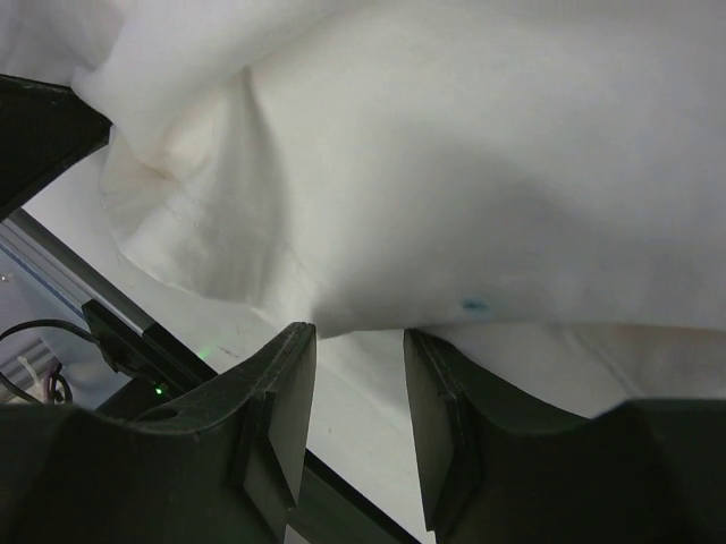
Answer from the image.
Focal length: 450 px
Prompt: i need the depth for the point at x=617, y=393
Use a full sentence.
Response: The camera's distance to the point at x=617, y=393 comes out to 118 mm.

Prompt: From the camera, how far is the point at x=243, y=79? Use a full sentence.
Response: Measured from the camera, the point at x=243, y=79 is 131 mm away.

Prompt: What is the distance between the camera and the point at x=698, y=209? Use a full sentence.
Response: Relative to the camera, the point at x=698, y=209 sits at a depth of 85 mm.

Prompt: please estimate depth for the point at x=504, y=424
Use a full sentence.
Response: The range from the camera to the point at x=504, y=424 is 63 mm.

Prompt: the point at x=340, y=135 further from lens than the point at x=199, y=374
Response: No.

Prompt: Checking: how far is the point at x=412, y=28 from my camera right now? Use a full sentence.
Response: The point at x=412, y=28 appears at a camera distance of 99 mm.

